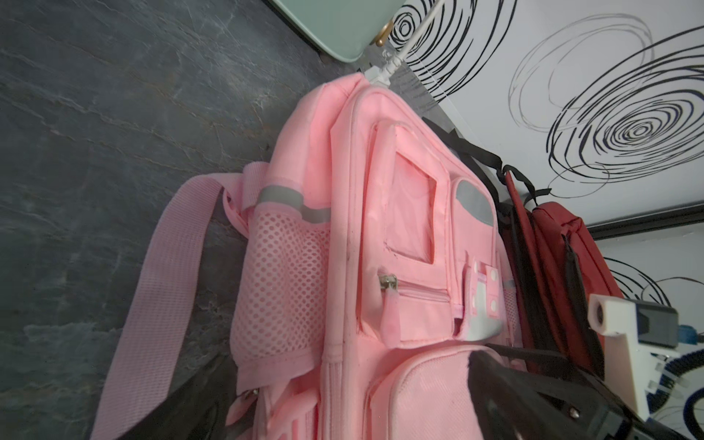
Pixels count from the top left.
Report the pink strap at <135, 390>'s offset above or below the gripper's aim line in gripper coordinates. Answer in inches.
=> Move 1.1 inches down.
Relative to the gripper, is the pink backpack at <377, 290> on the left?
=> No
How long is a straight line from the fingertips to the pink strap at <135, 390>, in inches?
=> I estimate 4.1 inches.
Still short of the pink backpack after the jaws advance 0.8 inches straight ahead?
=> Yes
